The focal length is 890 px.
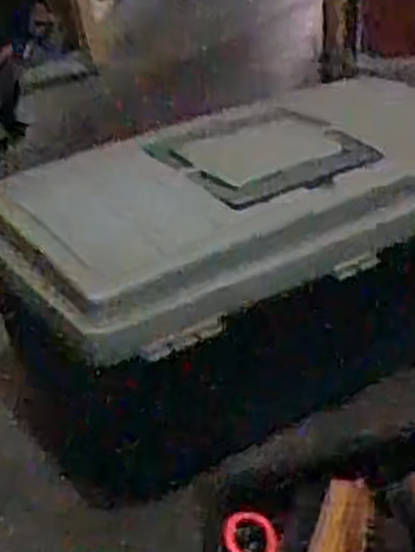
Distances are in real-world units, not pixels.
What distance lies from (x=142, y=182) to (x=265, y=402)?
202 millimetres

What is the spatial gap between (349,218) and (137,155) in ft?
0.596

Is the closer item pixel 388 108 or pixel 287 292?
pixel 287 292

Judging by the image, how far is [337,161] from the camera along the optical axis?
0.749 m

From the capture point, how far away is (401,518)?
39.2 centimetres

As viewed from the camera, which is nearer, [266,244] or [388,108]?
[266,244]

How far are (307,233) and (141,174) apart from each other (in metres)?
0.142

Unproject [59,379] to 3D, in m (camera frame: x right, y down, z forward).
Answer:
(-0.115, 0.080, 0.699)

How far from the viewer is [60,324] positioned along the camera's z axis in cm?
67.7

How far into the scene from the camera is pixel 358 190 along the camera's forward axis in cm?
73.5

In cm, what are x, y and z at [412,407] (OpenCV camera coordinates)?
(17.3, 11.1, 73.9)

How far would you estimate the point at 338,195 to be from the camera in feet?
2.387

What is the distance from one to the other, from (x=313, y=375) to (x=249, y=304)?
0.316 ft

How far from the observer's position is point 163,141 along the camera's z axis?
0.791 m

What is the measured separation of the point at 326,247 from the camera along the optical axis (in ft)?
2.307

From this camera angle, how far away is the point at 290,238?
69.5cm

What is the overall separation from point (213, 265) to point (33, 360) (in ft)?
0.520

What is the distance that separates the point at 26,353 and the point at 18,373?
1.8cm

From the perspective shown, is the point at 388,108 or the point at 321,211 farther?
the point at 388,108

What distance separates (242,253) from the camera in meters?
0.672

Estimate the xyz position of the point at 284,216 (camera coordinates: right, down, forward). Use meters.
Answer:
(0.060, -0.046, 0.701)
